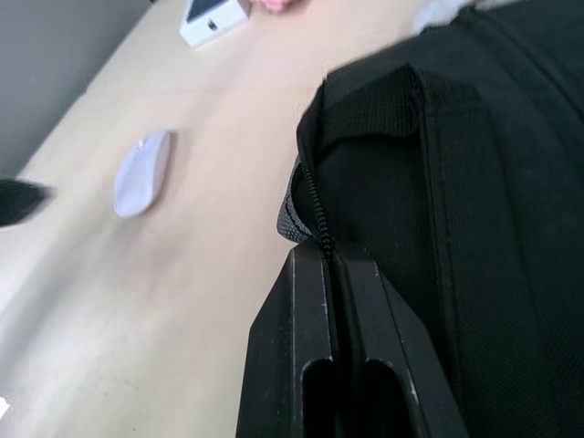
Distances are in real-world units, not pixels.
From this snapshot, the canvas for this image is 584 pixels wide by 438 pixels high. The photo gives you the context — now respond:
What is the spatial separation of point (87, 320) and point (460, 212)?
30.2 centimetres

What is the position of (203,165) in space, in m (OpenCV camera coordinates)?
(-0.079, -0.047, 0.324)

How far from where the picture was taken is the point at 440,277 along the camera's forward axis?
0.086m

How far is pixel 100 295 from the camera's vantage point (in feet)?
0.986

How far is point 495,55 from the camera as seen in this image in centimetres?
16.4

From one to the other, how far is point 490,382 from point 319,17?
37.2cm

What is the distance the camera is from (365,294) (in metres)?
0.068

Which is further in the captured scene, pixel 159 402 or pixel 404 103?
pixel 159 402

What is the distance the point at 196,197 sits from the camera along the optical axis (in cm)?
30.5

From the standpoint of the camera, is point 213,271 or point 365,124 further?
point 213,271

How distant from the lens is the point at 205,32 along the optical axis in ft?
1.500

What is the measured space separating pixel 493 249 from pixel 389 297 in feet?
0.122

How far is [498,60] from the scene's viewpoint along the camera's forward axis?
160 mm

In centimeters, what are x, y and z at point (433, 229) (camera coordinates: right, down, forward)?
(3.8, 0.3, 9.4)

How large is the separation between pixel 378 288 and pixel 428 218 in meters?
0.040

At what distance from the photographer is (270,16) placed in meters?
0.413

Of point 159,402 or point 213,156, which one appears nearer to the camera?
point 159,402
